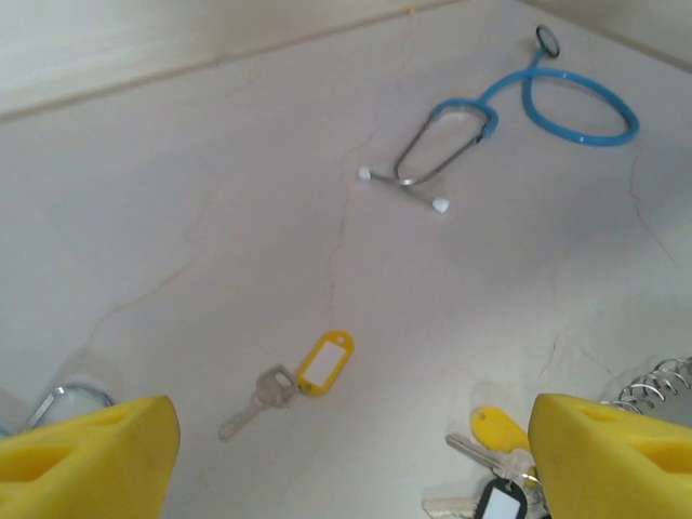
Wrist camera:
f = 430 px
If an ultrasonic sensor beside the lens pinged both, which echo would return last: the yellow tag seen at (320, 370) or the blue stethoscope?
the blue stethoscope
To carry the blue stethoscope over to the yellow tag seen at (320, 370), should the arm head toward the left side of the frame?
yes
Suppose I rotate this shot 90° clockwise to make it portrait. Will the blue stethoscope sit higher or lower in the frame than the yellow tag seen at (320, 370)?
lower
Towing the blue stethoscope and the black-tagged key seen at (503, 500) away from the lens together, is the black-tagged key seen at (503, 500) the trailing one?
yes
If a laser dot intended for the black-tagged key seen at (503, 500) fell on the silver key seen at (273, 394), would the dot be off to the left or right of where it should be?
left
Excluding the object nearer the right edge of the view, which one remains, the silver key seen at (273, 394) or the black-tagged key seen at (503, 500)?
the silver key
